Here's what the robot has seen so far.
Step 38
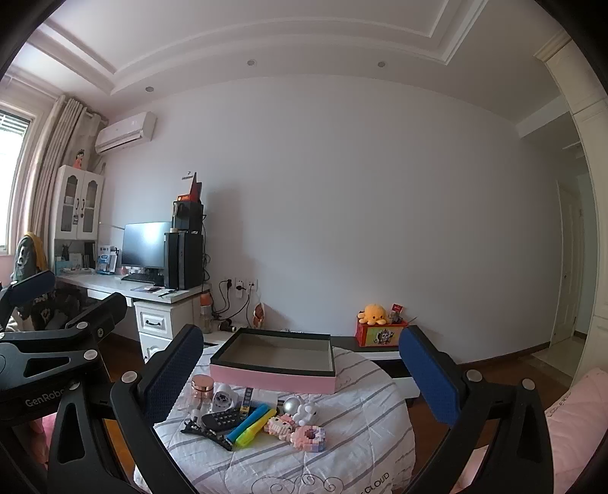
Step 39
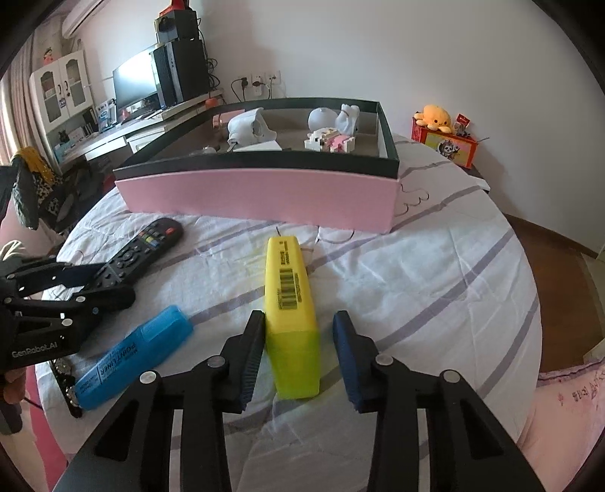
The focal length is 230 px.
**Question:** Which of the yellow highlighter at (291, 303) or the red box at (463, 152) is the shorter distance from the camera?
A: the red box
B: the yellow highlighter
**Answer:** B

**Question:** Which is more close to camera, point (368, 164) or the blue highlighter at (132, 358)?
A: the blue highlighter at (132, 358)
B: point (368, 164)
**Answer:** A

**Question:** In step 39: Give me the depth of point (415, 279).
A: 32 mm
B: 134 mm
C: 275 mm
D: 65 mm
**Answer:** B

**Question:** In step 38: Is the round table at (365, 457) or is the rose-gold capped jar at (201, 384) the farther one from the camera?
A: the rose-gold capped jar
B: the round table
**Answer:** A

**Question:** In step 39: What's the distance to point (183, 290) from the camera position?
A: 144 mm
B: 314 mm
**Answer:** A

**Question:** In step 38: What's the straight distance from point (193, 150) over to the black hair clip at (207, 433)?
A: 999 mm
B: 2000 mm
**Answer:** B

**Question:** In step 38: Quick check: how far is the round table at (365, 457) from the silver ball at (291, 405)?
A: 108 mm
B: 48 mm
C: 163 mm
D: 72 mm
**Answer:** C

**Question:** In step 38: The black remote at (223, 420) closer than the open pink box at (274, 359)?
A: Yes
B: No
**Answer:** A

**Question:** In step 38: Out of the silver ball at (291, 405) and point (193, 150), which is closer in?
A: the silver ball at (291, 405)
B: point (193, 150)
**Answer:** A

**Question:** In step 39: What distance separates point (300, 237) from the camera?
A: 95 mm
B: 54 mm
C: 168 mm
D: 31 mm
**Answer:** C

